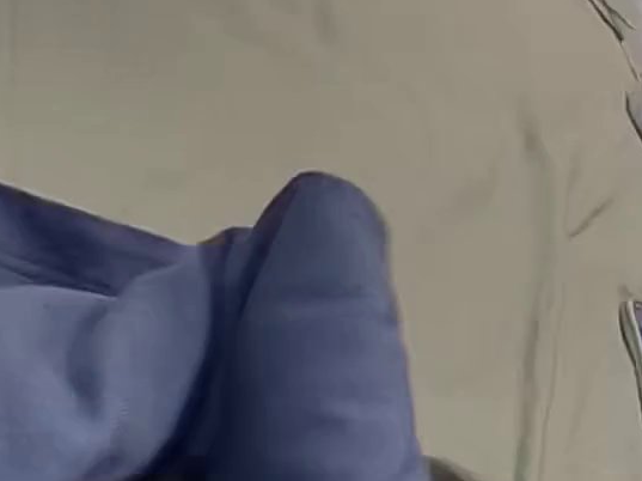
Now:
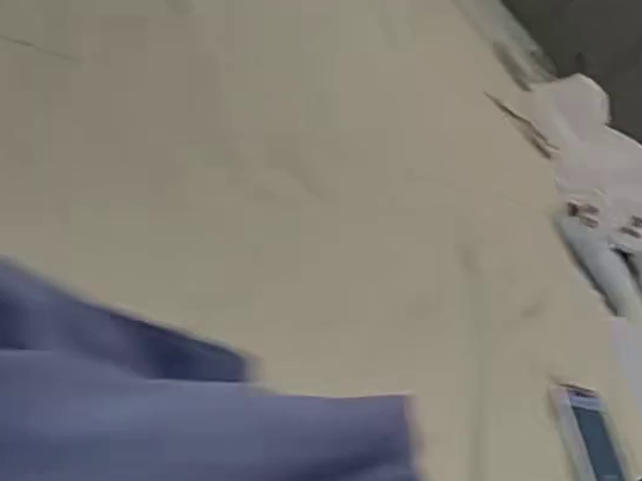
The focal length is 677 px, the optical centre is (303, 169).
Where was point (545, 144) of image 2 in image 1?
[620, 23]
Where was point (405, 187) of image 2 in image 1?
[456, 47]
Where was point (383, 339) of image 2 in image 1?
[417, 230]
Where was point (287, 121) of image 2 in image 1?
out of view
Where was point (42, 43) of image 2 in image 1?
out of view
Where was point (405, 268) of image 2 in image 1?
[452, 143]
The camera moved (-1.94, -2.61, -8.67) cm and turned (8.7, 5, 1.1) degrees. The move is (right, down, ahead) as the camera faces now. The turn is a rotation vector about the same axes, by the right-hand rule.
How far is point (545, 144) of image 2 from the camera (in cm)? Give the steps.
In image 1: (620, 23)
Lens distortion: too large to triangulate
Estimated depth ≈ 80.9 cm
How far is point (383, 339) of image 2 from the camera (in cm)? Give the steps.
In image 1: (417, 230)
Lens distortion: small
Corrected for the turn = (417, 230) rotated by (-8.7, -5, -1.1) degrees = (361, 333)
Disparity in x = 361 - 383 = -22 px
Pixels from centre = 361 - 303 = 58 px
Depth = (focal length × move right - pixels from centre × move ahead) / disparity = (677 × (-1.94) - 58 × (-8.67)) / (-22) = (-1313.38 - (-502.86)) / (-22) = -810.52 / (-22) = 36.8 cm
